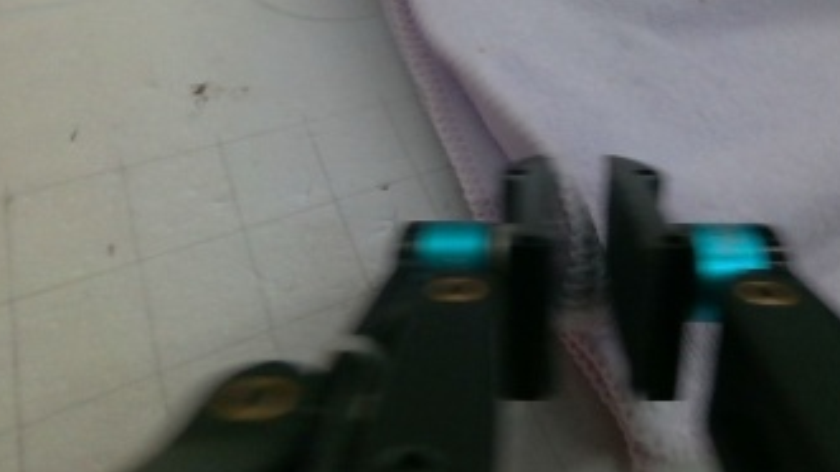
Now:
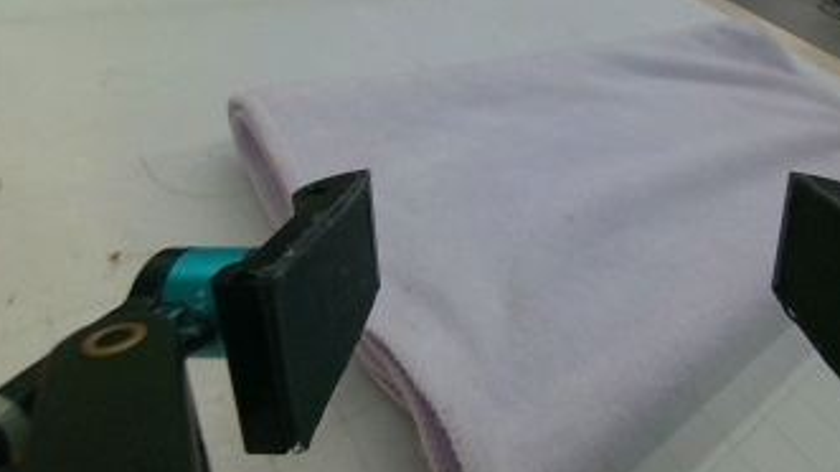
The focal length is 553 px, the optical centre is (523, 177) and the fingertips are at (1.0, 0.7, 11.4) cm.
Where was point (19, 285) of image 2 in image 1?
[83, 115]
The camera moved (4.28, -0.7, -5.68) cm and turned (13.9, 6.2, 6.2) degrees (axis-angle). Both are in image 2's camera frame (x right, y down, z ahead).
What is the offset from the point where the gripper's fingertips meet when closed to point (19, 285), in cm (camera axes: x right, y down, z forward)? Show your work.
Same point in image 1: (83, 115)
Lens distortion: small
With the camera's turn undone = (83, 115) rotated by (-13.9, -6.2, -6.2) degrees = (-29, 308)
Parallax in x = -29 - 19 = -48 px
Pixels from centre = -29 - 523 = -552 px
Depth = (focal length * move right - pixels from centre * move ahead) / parallax = (553 * 4.28 - (-552) * (-5.68)) / (-48) = (2366.84 - 3135.36) / (-48) = -768.52 / (-48) = 16.0 cm
Right of the camera ~ -14.8 cm
Down from the camera ~ 3.2 cm
From the fingertips = (right, down, depth) - fingertips = (-14.8, 3.2, 16.0) - (1.0, 0.7, 11.4) = (-15.8, 2.5, 4.6) cm
Between the fingers? no
